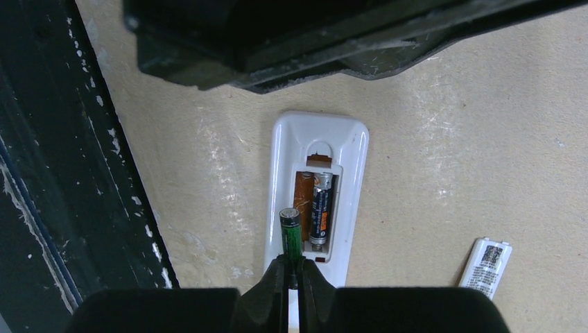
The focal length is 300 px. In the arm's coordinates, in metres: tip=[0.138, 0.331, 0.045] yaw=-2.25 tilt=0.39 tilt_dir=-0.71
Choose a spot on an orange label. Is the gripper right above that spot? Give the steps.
Orange label: pixel (323, 218)
Going straight down, the gripper lands at: (295, 210)
Error right in the image ≈ 0.015 m
Error up in the image ≈ -0.004 m
Image right, in the arm's axes = (cos(yaw), sin(yaw)) = (cos(-2.25), sin(-2.25)) = (-0.628, -0.778)
Image up, in the arm's axes = (-sin(yaw), cos(yaw)) = (0.778, -0.628)
Move = error right · image right + error up · image up = 0.015 · (-0.628, -0.778) + (-0.004) · (0.778, -0.628) = (-0.013, -0.009) m
New position = tip + move = (0.138, 0.331) + (-0.013, -0.009) = (0.125, 0.322) m
Distance to move = √((-0.013)² + (-0.009)²) = 0.016 m
Lined up (within 0.02 m)? 0.016 < 0.02, so yes
